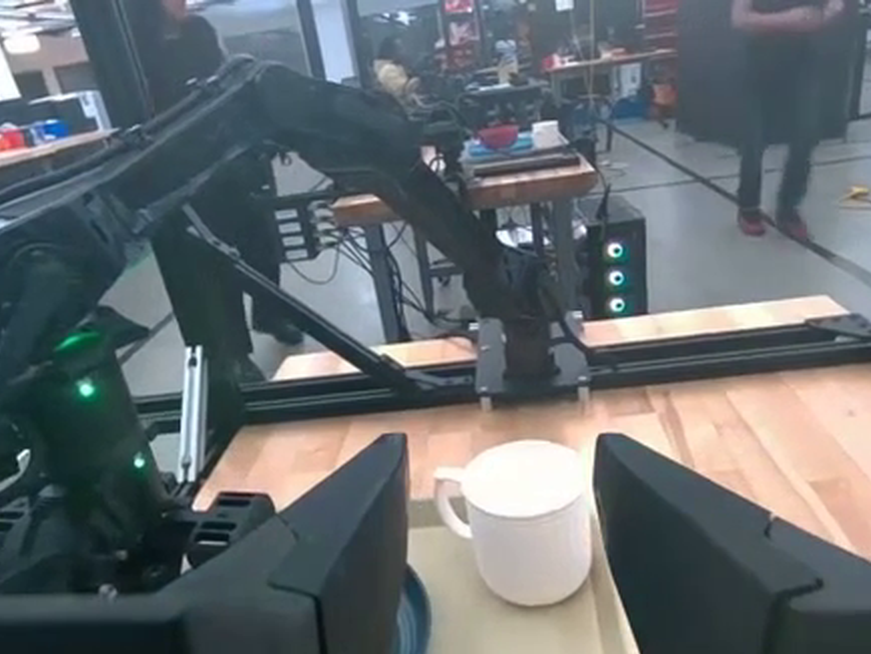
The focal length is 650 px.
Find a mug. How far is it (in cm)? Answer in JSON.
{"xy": [526, 516], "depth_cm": 42.0}
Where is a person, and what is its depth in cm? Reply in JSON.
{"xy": [783, 91], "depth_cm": 453.7}
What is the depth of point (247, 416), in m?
0.788
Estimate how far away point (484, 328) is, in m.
0.849
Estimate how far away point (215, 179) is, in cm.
39.1
